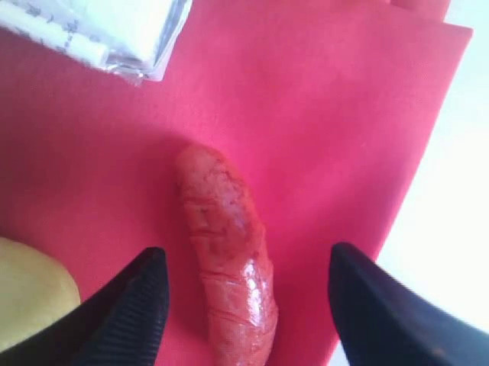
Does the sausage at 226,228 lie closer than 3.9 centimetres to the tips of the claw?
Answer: Yes.
